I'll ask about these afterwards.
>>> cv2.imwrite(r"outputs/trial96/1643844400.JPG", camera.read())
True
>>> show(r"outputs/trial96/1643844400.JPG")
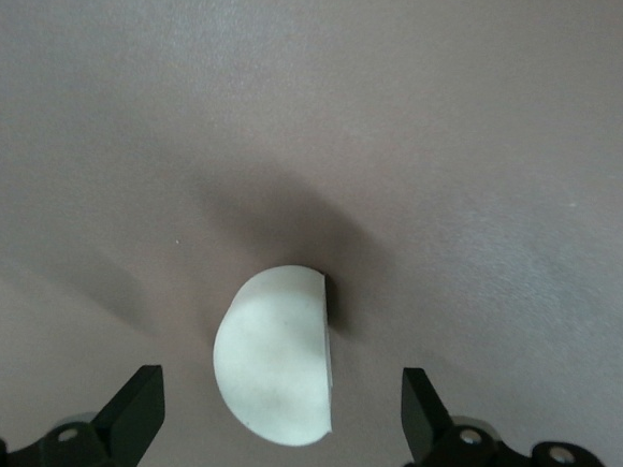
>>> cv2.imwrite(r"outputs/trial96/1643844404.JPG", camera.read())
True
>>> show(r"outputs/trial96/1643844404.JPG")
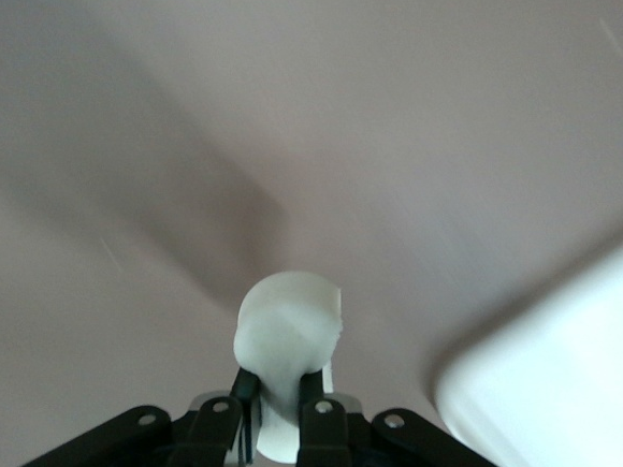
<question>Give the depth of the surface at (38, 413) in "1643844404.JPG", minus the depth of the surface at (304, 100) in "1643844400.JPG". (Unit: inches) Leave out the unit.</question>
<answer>3</answer>
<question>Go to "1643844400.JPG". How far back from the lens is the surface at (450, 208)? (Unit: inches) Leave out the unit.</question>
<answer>7</answer>
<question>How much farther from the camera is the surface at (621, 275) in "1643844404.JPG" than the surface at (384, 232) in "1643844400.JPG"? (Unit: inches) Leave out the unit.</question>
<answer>2</answer>
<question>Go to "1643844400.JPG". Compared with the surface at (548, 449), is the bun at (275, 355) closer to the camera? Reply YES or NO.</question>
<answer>NO</answer>
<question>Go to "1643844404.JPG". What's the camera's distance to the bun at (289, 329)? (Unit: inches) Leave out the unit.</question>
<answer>5</answer>
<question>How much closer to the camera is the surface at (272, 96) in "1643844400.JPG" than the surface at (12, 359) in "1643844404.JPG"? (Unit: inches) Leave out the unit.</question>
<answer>2</answer>
